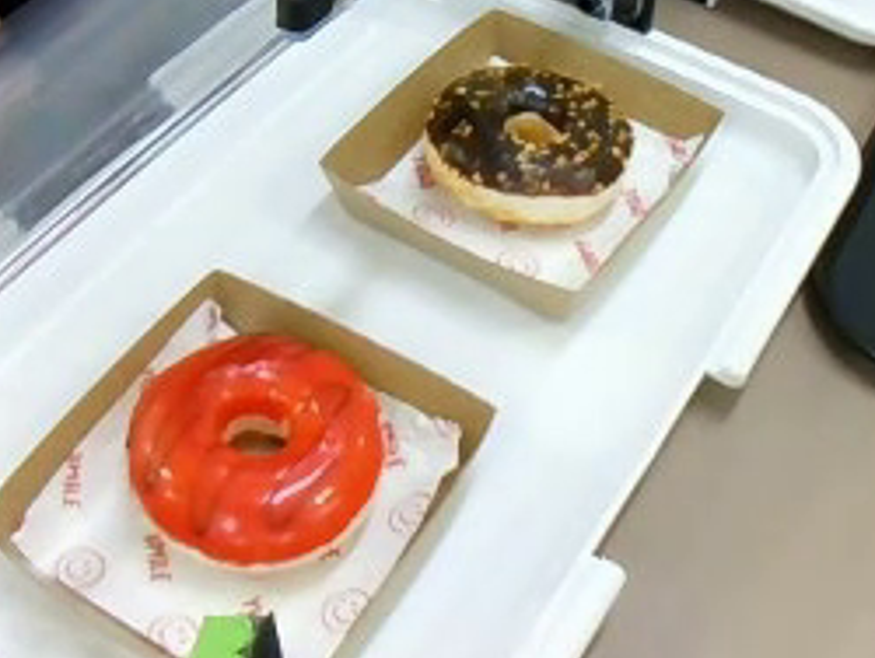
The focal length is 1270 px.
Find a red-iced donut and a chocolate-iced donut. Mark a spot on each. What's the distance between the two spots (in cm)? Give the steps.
Red-iced donut: at (260, 449), depth ≈ 43.8 cm
Chocolate-iced donut: at (523, 145), depth ≈ 55.9 cm
Gap in the image plane ≈ 14.8 cm
Depth gap = 55.9 - 43.8 = 12.1 cm
Distance = sqrt(gap in the image plane^2 + depth gap^2) = sqrt(14.8^2 + 12.1^2) = 19.1 cm
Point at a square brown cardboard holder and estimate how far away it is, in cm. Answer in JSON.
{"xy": [369, 152], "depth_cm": 56.0}
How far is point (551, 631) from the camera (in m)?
0.413
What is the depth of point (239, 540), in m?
0.413
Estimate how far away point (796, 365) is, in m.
0.528
